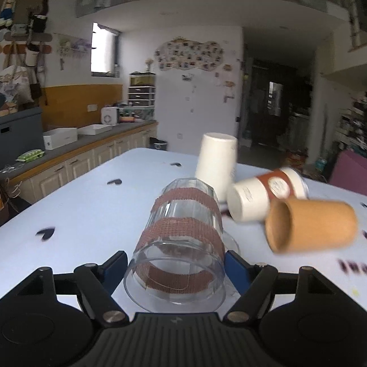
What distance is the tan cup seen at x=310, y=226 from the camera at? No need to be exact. 8 in
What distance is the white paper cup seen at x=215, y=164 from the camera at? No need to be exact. 12 in
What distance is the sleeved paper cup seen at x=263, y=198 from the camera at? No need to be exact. 10 in
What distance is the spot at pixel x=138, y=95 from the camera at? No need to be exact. 99 in
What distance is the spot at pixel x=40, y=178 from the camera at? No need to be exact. 44 in
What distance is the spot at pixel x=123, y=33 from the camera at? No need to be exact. 93 in
